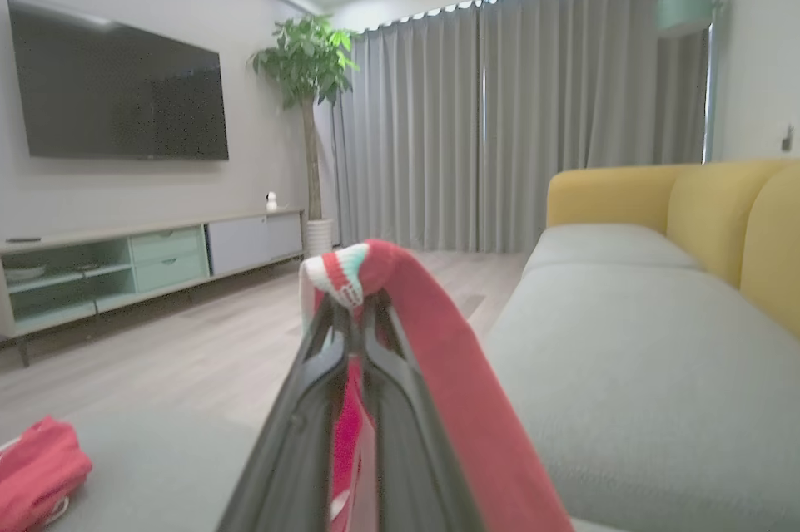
If the potted plant at 304,63 is towed to the right on screen, is it being pulled toward the flat-screen television at 122,98? Answer: No.
Which direction, right or left, would you tug the flat-screen television at 122,98 to get it nearer the middle of the image? Answer: Right.
A curtain drawn across the picture starting from the left side would cover which first, the potted plant at 304,63 or the low media console at 111,268? Answer: The low media console.
